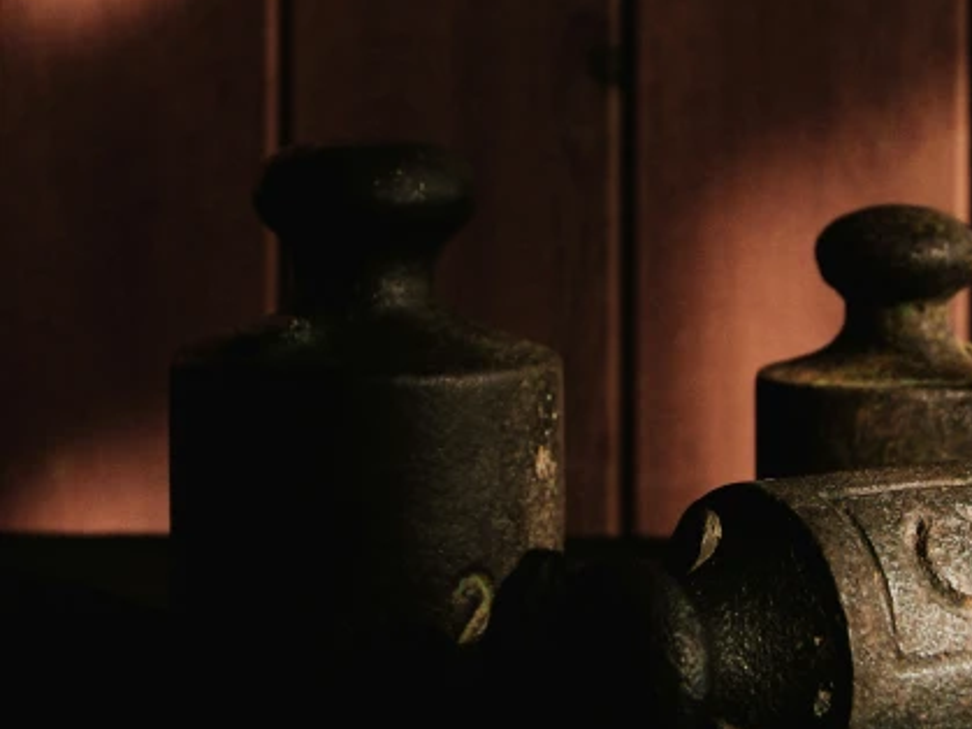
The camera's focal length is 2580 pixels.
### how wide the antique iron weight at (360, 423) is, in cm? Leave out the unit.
9.2

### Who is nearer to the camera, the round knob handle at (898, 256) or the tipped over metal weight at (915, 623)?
tipped over metal weight

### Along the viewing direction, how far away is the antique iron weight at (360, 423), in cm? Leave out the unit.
59.5

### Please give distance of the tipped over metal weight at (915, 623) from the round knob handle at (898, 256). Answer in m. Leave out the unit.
0.131

